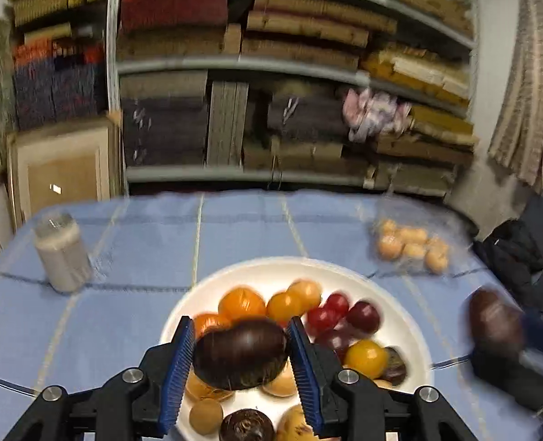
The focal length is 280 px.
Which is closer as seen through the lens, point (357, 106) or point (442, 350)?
point (442, 350)

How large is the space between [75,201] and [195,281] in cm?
105.5

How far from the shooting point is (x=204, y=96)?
43.71 inches

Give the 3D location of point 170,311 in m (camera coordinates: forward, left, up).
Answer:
(0.283, 0.112, -0.101)

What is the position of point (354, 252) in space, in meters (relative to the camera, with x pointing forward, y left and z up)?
(0.429, -0.132, -0.049)

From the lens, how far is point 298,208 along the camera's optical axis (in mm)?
528

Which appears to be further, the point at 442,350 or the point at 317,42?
the point at 317,42

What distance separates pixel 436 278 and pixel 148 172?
1.197 m

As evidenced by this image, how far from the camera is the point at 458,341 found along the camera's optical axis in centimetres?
28.0

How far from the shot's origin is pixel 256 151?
1.288 m

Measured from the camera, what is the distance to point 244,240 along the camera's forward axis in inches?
16.68

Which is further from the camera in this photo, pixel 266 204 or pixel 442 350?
pixel 266 204

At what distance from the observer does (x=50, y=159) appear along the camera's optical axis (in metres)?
0.941

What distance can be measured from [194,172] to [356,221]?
91.1 cm

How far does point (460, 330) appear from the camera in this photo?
0.298 meters

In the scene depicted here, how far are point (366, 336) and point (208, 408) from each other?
178 mm

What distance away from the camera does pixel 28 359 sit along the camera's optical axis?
0.180 metres
